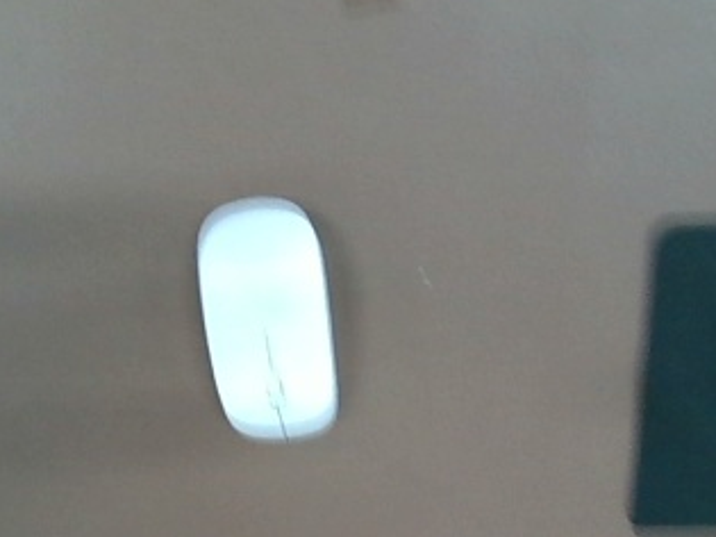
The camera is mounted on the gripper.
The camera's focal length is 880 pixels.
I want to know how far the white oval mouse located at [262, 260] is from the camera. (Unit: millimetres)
Around 407 mm.
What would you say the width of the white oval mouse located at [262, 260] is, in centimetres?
It's about 5.9 cm across.
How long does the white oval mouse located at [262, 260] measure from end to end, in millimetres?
around 118 mm
